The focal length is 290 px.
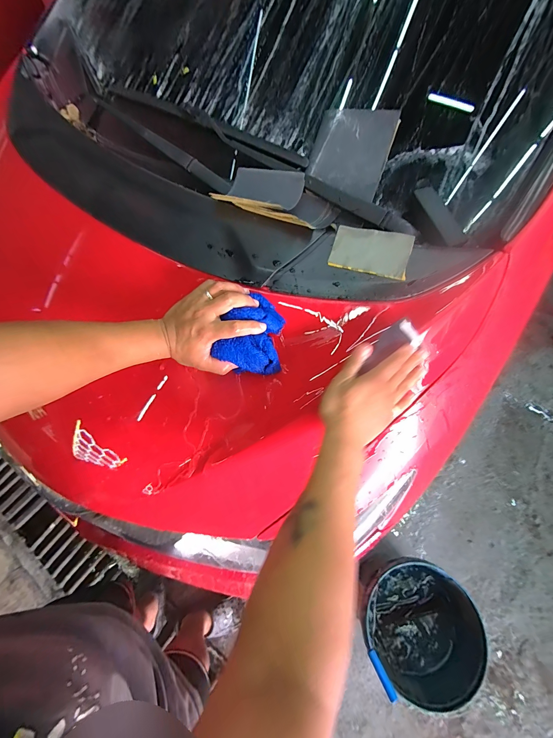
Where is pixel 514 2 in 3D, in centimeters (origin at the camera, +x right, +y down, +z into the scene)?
(38.4, -59.1, 46.1)

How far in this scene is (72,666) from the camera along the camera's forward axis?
27.5 cm

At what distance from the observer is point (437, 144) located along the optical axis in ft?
1.57

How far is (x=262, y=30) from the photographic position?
0.58m

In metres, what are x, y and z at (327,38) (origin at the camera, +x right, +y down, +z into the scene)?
(0.097, -0.627, 0.541)

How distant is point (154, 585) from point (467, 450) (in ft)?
4.49

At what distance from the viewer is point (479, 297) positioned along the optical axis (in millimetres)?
423

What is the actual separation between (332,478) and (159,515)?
0.34m

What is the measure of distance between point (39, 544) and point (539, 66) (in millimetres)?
2025

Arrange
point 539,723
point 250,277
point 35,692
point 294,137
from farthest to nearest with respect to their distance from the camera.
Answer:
1. point 539,723
2. point 294,137
3. point 250,277
4. point 35,692

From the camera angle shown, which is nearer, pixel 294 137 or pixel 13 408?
pixel 13 408

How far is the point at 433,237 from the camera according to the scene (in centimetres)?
49.2

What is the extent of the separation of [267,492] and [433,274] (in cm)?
42.3

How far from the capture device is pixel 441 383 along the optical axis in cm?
45.6

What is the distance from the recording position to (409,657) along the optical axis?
0.83 metres

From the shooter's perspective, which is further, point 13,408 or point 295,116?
point 295,116

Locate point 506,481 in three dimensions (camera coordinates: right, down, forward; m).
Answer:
(0.998, 0.486, 1.240)

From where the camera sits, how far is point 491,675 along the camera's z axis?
96.4 centimetres

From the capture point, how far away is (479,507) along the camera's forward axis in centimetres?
117.3

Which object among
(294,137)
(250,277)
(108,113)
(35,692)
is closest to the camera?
(35,692)

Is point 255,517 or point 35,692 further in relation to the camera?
point 255,517

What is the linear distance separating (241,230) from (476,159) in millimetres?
405

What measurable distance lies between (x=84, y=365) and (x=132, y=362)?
0.08m
